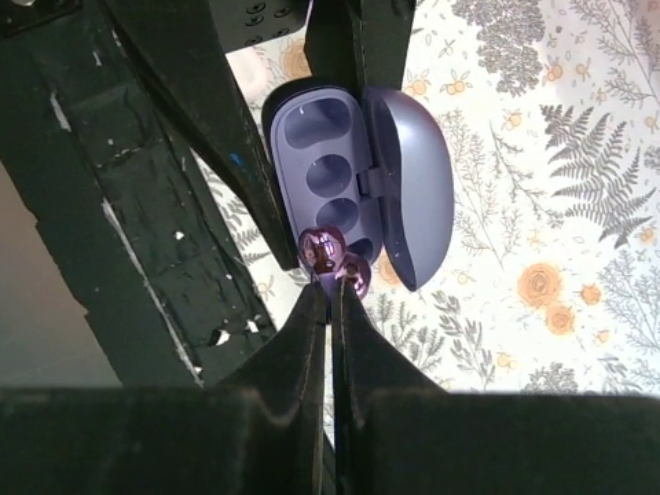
- The point at column 602, row 426 further away than the point at column 651, row 311?
- No.
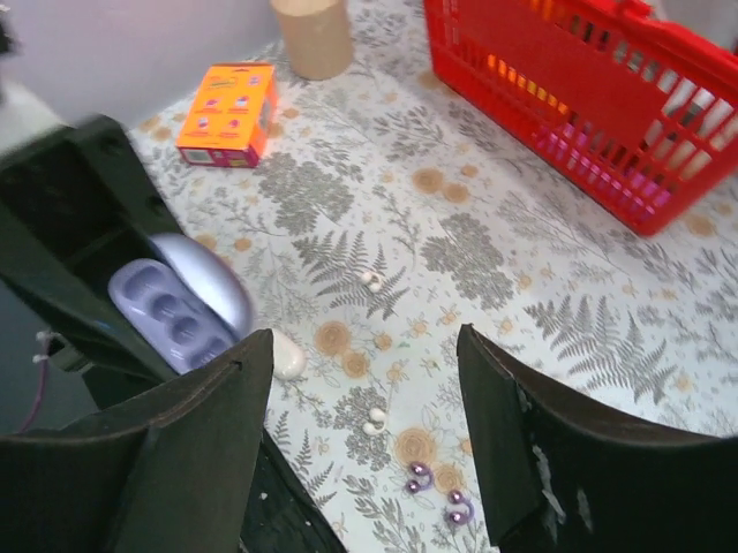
- The point at column 16, row 250 further away than the point at column 187, row 389?
- Yes.
